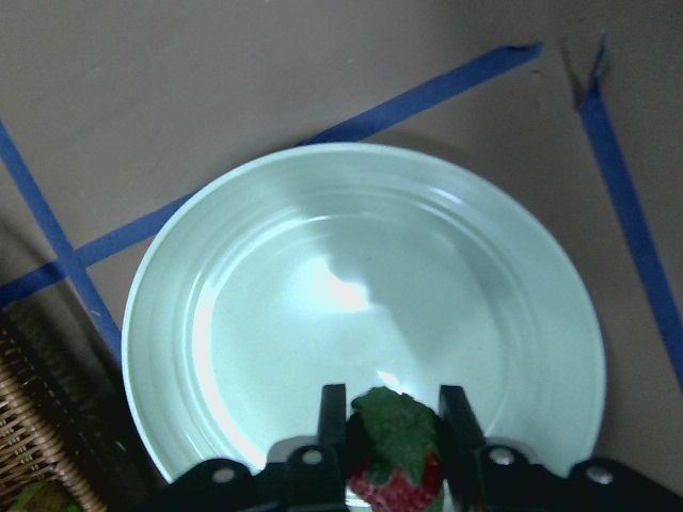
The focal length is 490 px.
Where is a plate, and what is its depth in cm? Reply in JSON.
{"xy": [359, 266], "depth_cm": 21.6}
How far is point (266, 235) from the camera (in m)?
0.215
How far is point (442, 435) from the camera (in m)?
0.145
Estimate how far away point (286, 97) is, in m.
0.206
